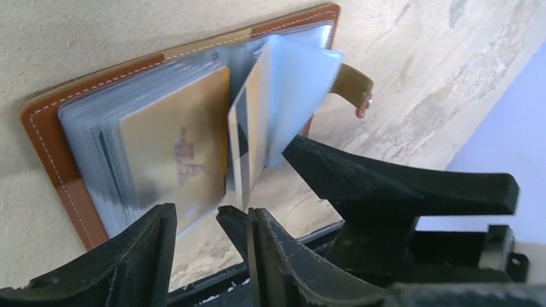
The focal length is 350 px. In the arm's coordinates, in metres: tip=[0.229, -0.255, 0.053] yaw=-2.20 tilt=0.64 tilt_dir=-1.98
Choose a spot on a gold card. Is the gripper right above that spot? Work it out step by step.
Gold card: at (175, 131)
Going straight down, the gripper lands at: (182, 179)
Offset right in the picture: about -0.003 m
Offset up in the picture: about 0.029 m
Picture right, in the arm's axes = (cos(yaw), sin(yaw)) = (cos(-2.20), sin(-2.20)) = (-0.589, -0.808)
Picture up, in the arm's axes = (-sin(yaw), cos(yaw)) = (0.808, -0.589)
Move = offset right * picture right + offset up * picture up = -0.003 * (-0.589, -0.808) + 0.029 * (0.808, -0.589) = (0.025, -0.015) m
New position = tip + move = (0.229, -0.255) + (0.025, -0.015) = (0.254, -0.270) m
Length of the move = sqrt(0.025^2 + (-0.015)^2) = 0.029 m
Lined up (within 0.02 m)? 0.029 >= 0.02, so no
